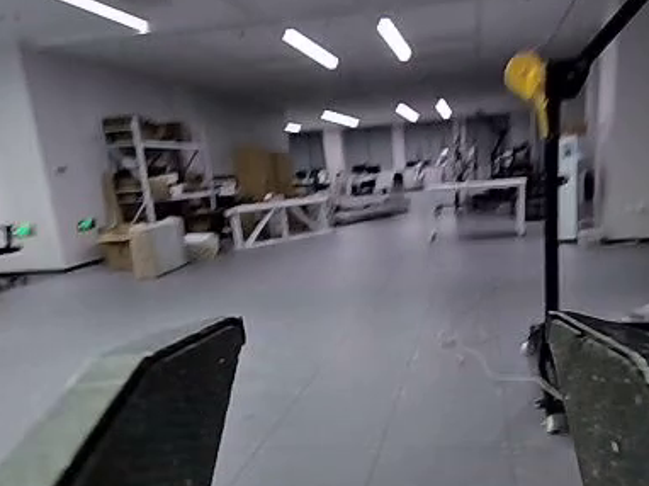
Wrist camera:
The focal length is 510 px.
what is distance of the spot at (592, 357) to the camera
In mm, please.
76 mm

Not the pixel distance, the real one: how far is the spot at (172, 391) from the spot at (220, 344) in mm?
18 mm

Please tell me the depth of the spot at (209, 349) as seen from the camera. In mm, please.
89 mm

